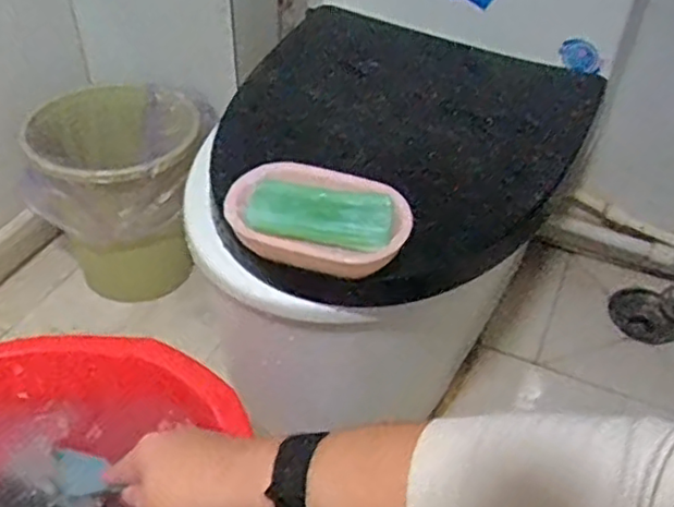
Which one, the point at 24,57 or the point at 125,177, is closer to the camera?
the point at 125,177

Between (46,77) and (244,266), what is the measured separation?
0.711 m

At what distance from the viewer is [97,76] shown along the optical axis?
4.001 feet

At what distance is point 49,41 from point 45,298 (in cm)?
40.7

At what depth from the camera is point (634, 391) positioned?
104.5cm

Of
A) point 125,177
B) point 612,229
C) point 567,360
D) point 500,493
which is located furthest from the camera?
point 612,229

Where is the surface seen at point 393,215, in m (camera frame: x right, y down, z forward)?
(0.046, -0.031, 0.573)

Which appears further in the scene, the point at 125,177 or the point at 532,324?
the point at 532,324

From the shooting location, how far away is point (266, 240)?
56.3cm

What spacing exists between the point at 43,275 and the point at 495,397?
0.756 meters

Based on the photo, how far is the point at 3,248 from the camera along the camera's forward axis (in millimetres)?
1123

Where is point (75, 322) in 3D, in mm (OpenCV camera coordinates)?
(-418, 110, 1147)

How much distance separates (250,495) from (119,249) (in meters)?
0.697

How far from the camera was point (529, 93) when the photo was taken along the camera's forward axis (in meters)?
0.825

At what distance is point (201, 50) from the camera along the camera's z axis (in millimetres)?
1120

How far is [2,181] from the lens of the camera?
111.5cm

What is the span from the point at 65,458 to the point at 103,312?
0.614 meters

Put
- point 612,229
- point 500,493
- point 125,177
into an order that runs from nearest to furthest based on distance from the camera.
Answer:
1. point 500,493
2. point 125,177
3. point 612,229

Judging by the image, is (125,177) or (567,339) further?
(567,339)

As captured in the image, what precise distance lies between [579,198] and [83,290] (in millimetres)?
843

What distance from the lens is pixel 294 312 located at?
610mm

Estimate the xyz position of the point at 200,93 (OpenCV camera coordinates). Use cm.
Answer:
(-22.2, -26.2, 117.6)

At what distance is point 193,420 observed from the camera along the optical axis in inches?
23.29
